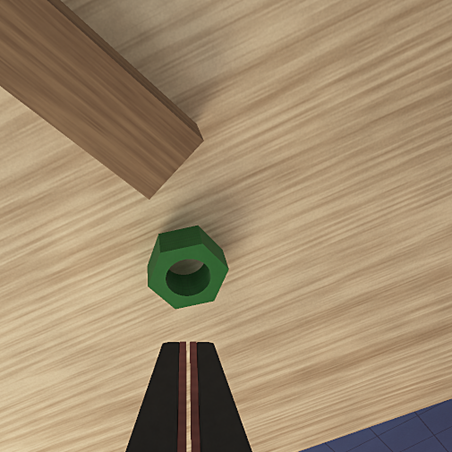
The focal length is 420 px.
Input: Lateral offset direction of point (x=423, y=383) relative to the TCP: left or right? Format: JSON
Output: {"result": "right"}
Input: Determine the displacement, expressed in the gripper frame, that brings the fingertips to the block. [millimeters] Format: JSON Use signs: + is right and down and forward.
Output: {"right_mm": -27, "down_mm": -56, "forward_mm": 35}
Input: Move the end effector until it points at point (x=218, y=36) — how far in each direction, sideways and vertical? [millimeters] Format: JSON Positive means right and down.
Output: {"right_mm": 9, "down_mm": -69}
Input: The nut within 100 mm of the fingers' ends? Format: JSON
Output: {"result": true}
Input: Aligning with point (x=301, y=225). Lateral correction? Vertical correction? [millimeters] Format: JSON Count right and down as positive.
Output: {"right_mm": 43, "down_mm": -6}
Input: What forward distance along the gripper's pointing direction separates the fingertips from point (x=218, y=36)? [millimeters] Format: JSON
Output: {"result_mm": 55}
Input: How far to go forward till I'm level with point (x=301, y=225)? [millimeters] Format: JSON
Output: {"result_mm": 66}
